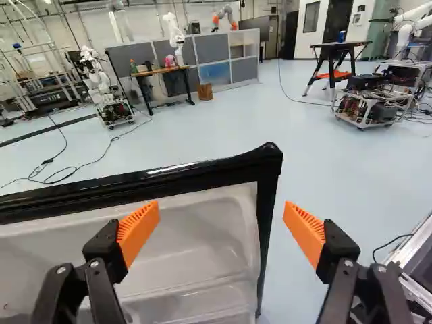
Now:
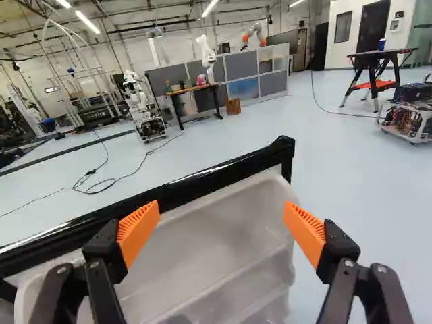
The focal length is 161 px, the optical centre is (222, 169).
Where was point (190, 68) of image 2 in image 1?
[157, 48]
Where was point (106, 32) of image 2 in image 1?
[59, 3]
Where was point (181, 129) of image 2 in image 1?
[150, 115]
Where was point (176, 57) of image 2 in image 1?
[141, 35]
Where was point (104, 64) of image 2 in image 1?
[58, 39]
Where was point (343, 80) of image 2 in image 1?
[307, 70]
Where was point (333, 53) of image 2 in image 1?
[301, 43]
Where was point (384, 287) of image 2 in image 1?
on the gripper
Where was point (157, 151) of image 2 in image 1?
[123, 137]
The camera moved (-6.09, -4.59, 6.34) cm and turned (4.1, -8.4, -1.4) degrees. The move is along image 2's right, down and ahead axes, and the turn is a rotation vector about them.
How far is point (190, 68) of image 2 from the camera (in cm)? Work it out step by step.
In image 1: (157, 48)
Lens distortion: small
Without the rotation = (157, 48) rotated by (-4.1, 8.4, 1.4) degrees = (188, 69)
Parallax in x = 188 − 190 = -2 px, too small to triangulate
Estimated depth ≈ 322.2 cm
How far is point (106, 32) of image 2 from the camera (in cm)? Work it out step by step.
In image 1: (59, 3)
Lens distortion: too large to triangulate
Estimated depth ≈ 563.2 cm
